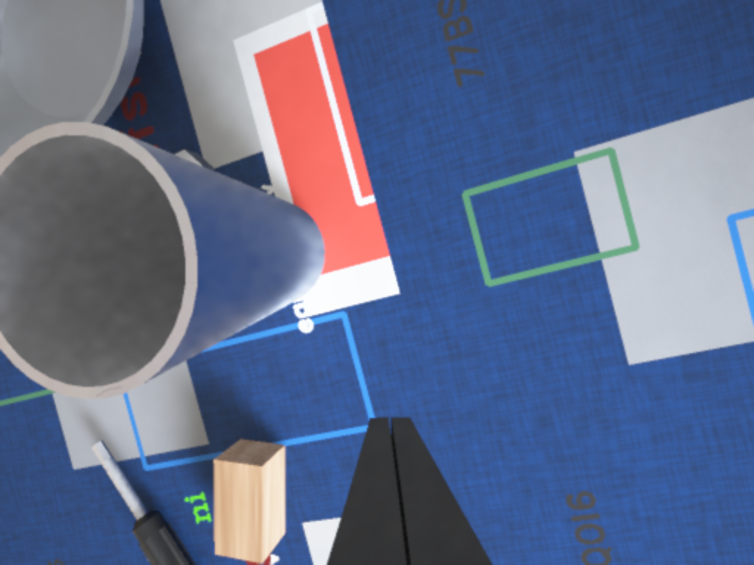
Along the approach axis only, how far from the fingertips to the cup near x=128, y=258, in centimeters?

3.7 cm

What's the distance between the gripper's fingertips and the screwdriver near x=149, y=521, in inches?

6.1 in

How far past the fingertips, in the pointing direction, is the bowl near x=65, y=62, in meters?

0.140 m

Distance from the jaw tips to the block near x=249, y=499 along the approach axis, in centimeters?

3.2 cm

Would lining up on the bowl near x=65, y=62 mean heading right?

no

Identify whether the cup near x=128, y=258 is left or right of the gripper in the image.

left

